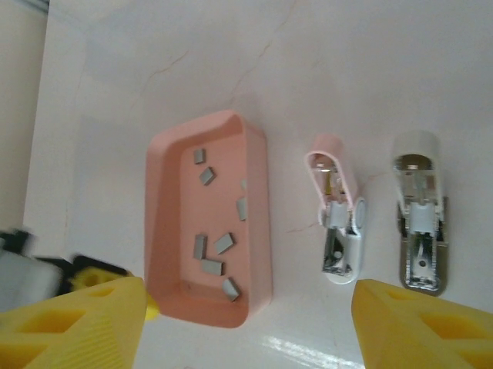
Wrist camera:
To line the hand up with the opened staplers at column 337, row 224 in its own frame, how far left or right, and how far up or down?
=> Right: 6.3 centimeters and down: 5.0 centimeters
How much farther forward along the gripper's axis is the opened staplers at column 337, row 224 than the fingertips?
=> 11.2 centimeters
